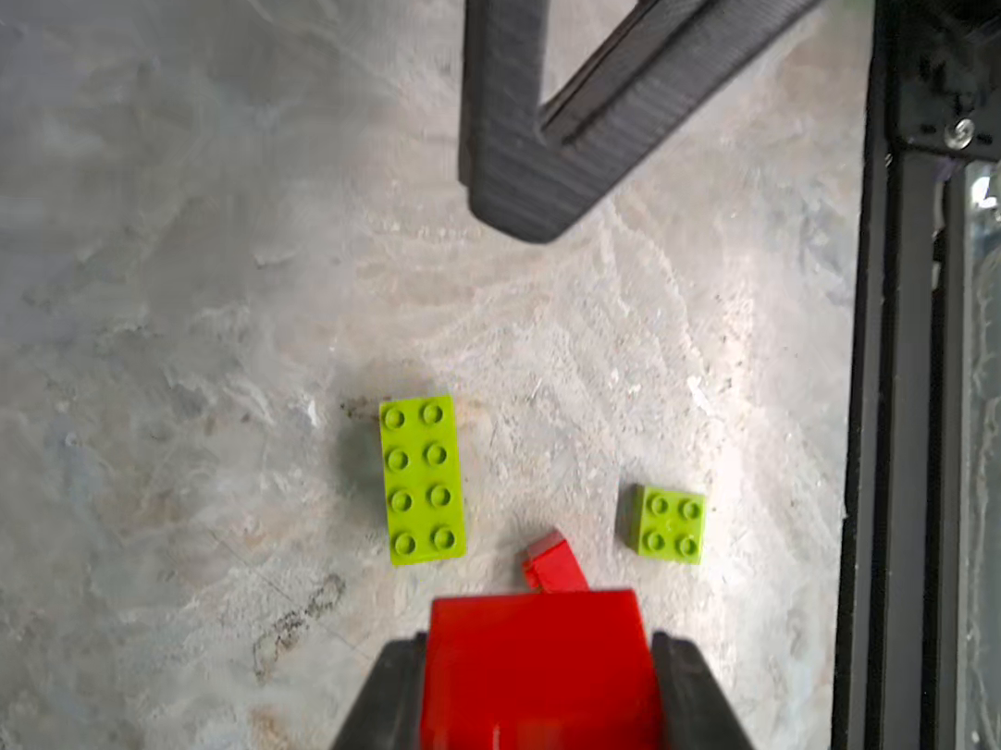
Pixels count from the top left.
Measured across, the small lime brick at (419,435) comes to 35 millimeters.
The distance from the camera to the small lime brick at (419,435) is 290 millimeters.
